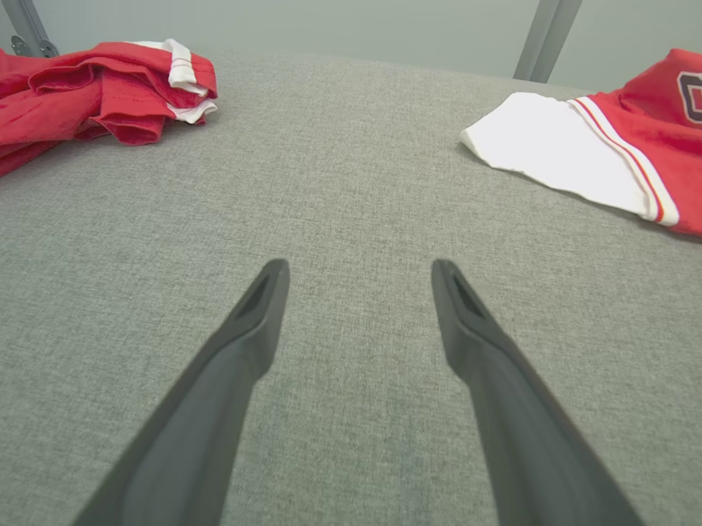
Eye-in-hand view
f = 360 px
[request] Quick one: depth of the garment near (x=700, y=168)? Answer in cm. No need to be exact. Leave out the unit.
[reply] 22
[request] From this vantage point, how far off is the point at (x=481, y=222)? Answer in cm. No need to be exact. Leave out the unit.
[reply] 20
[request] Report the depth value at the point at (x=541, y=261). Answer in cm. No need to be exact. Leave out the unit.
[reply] 19
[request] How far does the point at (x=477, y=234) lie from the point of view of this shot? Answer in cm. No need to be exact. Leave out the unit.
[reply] 20
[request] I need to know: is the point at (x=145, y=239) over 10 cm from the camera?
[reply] Yes.
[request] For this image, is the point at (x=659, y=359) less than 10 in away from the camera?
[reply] Yes.
